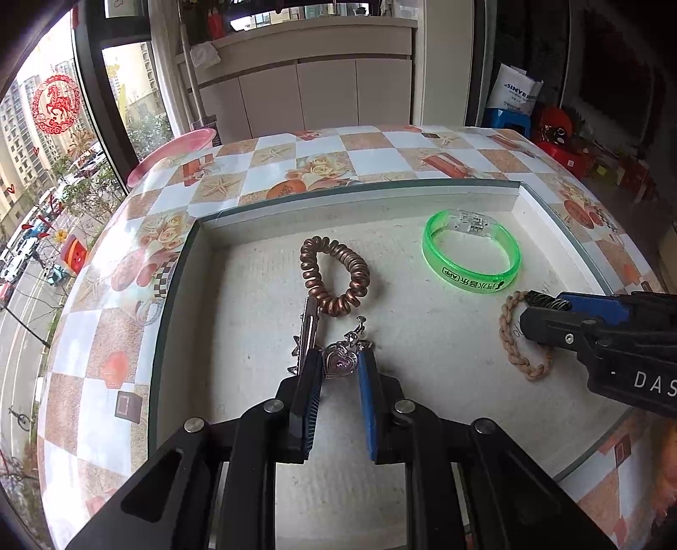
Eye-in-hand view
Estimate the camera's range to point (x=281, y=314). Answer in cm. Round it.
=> ~16 cm
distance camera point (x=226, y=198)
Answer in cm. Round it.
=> ~25 cm
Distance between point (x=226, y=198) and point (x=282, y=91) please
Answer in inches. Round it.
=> ~46 in
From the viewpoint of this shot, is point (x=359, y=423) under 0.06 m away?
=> nope
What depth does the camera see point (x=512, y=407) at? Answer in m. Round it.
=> ~0.11 m
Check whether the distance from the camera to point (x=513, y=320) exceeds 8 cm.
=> yep
